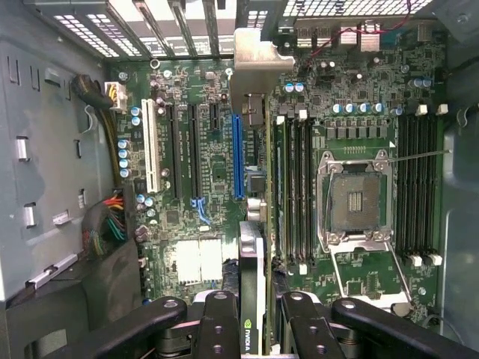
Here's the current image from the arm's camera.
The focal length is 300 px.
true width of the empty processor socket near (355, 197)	4.9 cm
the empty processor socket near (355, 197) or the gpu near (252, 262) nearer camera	The gpu
